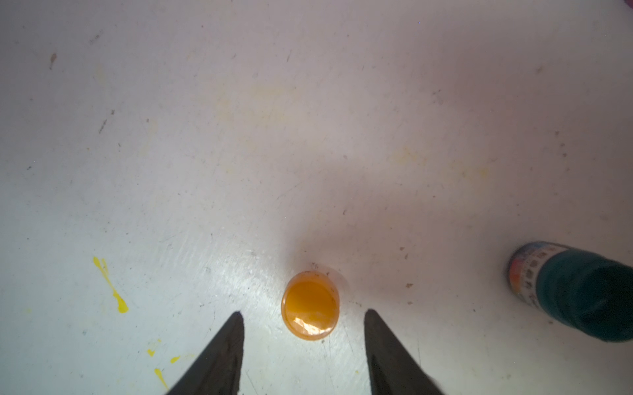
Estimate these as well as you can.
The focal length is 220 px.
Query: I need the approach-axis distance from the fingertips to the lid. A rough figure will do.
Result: Only counting the approach direction, the lid is forward of the fingertip plane by 2 cm.
